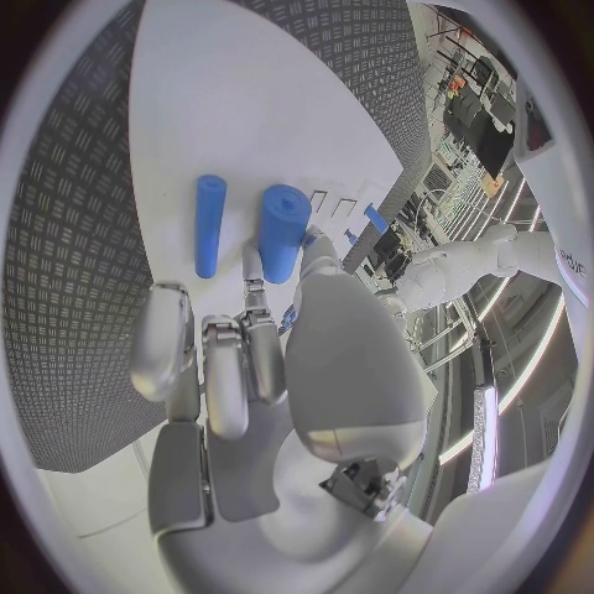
From the image, estimate how long the thinner blue rod really is.

about 48 mm

